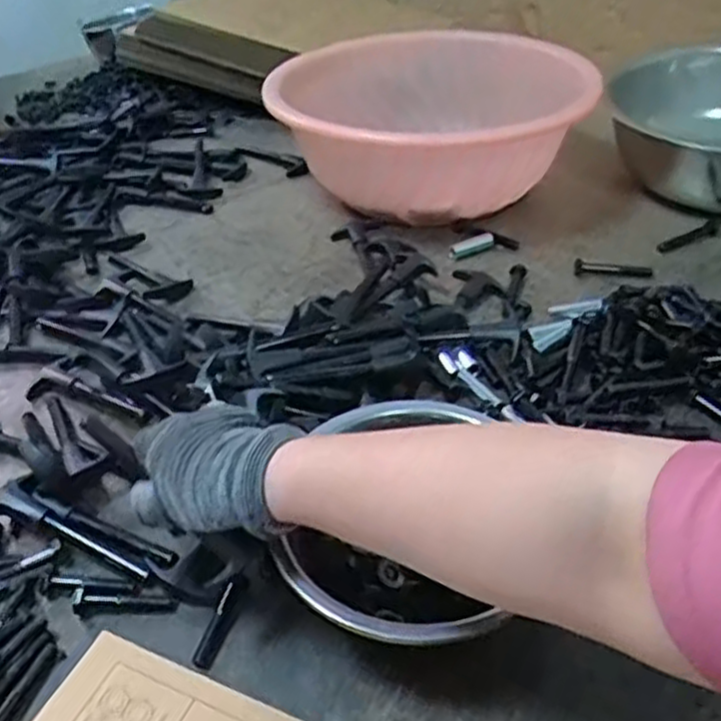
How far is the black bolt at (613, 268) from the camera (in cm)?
75.5
